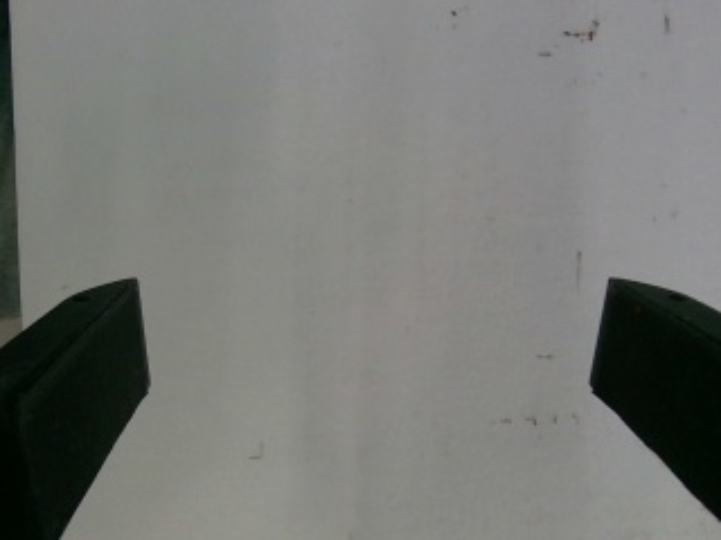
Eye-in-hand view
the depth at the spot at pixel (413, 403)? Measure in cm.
20.9 centimeters

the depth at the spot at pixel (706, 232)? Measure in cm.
21.4 centimeters

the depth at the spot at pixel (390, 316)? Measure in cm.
20.8 centimeters

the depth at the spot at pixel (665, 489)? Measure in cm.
21.6 centimeters

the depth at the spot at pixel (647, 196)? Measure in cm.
21.2 centimeters

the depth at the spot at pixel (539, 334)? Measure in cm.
21.1 centimeters

